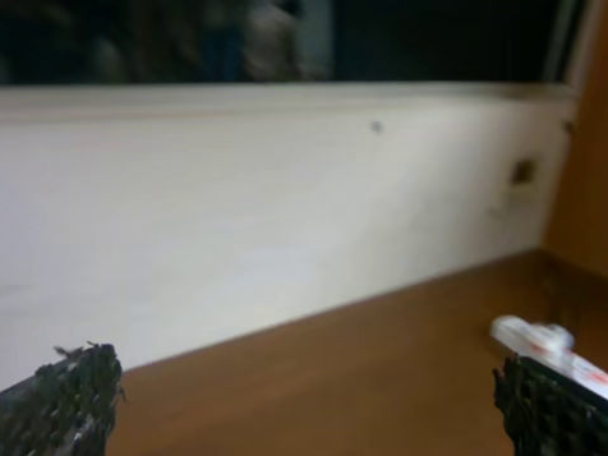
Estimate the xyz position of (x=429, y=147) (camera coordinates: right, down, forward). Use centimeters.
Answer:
(22.7, -14.5, 73.9)

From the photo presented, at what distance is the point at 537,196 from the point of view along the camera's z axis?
3.154 ft

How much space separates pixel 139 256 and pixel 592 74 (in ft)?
3.183

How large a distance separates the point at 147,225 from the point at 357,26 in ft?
1.473

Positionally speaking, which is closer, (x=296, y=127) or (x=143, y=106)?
(x=143, y=106)

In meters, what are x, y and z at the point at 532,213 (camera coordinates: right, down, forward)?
(0.552, -0.034, 0.982)

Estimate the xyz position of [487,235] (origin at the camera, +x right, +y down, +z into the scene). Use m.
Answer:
(0.417, 0.017, 0.929)

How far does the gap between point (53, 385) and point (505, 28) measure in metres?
0.958

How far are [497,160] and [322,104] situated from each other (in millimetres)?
447

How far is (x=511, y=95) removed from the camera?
32.48 inches

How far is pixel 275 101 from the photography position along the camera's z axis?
568 millimetres

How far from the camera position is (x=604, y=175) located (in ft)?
2.885

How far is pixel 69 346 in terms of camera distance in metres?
0.557

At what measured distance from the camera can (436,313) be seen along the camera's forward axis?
2.530ft

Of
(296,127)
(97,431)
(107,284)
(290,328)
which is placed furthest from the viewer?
(290,328)

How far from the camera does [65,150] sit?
47.1 centimetres

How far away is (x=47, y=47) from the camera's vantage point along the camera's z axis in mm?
502

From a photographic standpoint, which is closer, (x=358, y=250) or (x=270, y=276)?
(x=270, y=276)

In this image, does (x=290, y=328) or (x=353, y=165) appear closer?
(x=353, y=165)

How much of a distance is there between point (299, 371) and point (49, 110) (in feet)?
1.534

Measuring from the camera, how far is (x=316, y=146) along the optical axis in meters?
0.624

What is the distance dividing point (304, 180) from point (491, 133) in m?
0.420

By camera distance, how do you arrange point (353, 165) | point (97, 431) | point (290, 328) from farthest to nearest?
point (290, 328)
point (353, 165)
point (97, 431)
